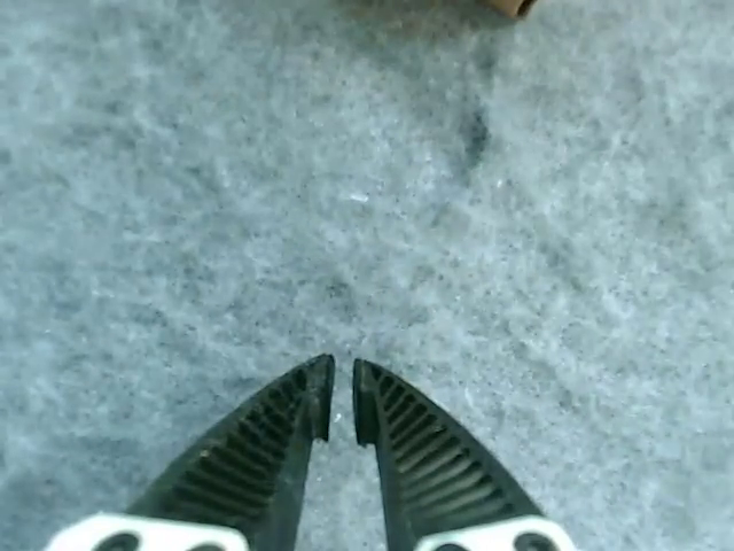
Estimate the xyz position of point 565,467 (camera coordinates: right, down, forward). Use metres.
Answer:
(0.049, 0.051, 0.138)

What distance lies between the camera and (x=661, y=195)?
0.489ft

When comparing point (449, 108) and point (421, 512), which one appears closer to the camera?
point (421, 512)

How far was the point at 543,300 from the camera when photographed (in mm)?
141

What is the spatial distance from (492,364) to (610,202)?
0.188ft

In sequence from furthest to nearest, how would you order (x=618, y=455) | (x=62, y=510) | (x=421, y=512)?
(x=618, y=455) > (x=62, y=510) > (x=421, y=512)

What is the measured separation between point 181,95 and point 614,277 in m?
0.125

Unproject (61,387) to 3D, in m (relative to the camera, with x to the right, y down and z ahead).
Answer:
(-0.075, 0.026, 0.122)

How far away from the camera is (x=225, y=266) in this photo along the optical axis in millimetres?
130

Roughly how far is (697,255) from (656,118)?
1.63 inches

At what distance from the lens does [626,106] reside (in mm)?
151

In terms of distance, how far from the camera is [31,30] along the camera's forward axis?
12.9 cm

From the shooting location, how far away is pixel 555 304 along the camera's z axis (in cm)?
14.2

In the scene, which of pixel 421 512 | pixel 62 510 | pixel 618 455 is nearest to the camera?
pixel 421 512

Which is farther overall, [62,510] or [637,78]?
[637,78]

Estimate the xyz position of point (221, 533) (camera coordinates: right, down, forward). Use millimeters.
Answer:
(-22, 36, 73)

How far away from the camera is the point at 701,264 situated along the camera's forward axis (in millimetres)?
149

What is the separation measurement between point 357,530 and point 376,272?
6.5 cm

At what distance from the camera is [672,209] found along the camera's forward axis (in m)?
0.149

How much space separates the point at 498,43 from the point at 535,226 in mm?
53

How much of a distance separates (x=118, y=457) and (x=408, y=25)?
0.438 feet

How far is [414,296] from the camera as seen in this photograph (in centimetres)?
13.6
